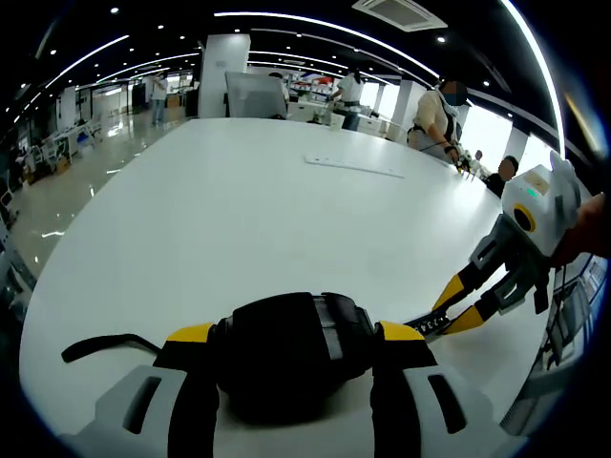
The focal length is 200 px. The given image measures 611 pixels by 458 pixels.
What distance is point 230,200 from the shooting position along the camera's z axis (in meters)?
0.282

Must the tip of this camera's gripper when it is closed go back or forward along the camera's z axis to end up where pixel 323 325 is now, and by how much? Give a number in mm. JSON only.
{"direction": "back", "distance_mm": 42}

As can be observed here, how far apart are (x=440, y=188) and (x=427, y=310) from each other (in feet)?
1.831

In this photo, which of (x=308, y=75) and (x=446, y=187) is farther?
(x=308, y=75)

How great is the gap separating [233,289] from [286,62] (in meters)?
6.898

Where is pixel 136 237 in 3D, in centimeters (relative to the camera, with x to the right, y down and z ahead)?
(-20.4, 0.5, 19.0)

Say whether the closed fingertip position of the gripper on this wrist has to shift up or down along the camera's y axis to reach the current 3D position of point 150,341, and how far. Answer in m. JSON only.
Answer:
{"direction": "down", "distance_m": 0.029}

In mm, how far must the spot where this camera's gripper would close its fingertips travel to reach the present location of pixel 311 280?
85

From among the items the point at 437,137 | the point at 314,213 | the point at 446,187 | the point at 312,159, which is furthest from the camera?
the point at 437,137

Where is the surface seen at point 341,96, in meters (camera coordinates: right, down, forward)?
(0.528, -1.786, 2.183)

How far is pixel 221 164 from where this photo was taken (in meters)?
0.377

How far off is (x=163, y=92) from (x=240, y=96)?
407.8cm

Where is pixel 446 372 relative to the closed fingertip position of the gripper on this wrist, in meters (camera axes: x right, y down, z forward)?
(0.053, -0.004, -0.067)

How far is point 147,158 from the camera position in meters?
0.370

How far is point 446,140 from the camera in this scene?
1.003 m

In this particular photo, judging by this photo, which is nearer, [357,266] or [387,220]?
[357,266]

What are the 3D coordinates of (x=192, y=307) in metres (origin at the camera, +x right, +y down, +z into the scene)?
(-0.094, 0.065, 0.148)

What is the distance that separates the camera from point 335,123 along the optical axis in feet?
2.776

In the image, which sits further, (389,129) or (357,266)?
(389,129)

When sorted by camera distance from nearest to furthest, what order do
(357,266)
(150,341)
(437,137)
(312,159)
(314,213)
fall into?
(150,341) < (357,266) < (314,213) < (312,159) < (437,137)

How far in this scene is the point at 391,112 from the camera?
4.916 meters

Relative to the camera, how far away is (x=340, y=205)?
0.324 metres

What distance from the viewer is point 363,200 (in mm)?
353

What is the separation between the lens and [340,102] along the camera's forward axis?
7.213ft

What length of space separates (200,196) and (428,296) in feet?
1.130

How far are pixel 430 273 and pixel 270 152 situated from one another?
1.423 feet

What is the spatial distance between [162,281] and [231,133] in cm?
58.5
